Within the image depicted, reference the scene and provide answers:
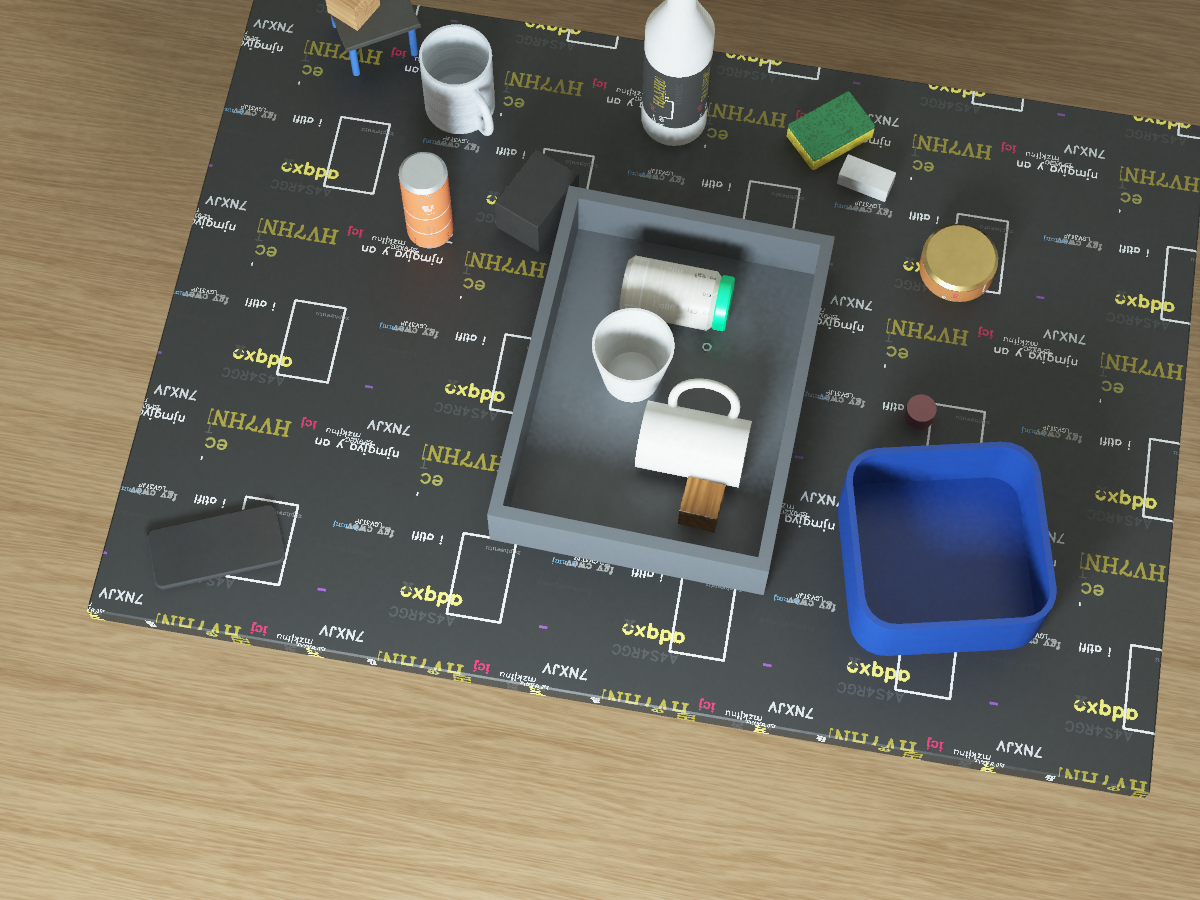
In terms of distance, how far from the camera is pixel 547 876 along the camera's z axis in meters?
3.099

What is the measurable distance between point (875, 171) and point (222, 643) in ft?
3.859

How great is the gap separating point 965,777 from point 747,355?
34.13 inches

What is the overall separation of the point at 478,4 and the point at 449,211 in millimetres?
1126

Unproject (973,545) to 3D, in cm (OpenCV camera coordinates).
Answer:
(40.2, 10.3, 249.1)

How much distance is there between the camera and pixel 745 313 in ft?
8.511

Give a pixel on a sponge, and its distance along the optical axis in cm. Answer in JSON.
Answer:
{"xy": [830, 130], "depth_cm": 265.6}

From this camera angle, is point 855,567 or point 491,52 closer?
point 855,567

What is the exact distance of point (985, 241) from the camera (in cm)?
259.4

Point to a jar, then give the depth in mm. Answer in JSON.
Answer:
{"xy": [678, 293], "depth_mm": 2530}

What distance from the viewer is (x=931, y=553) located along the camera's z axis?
2487mm

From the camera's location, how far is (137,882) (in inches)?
121.73

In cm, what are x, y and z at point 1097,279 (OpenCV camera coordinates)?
(56.2, -19.3, 261.6)

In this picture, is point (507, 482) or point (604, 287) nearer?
point (507, 482)

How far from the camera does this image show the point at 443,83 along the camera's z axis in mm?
2587

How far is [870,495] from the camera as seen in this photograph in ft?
8.241

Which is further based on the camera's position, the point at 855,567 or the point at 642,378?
the point at 642,378

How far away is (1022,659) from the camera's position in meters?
2.446

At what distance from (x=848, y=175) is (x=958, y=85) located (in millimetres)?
998
